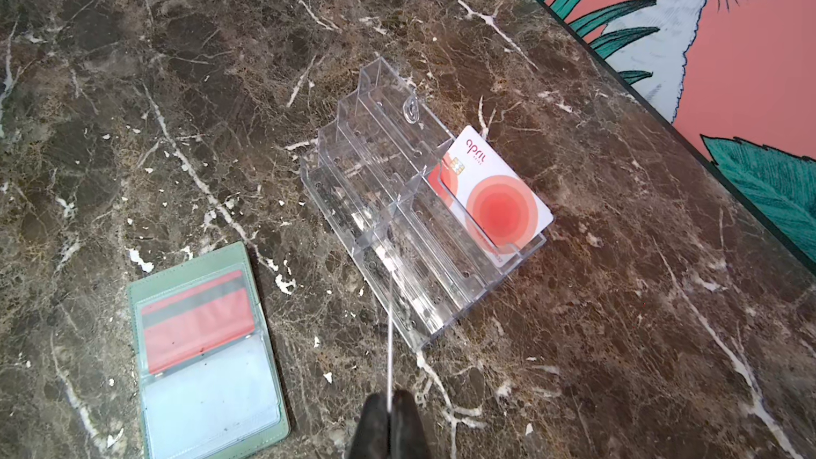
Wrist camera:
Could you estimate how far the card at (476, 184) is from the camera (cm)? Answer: 27.4cm.
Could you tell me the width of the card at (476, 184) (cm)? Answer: 5.4cm.
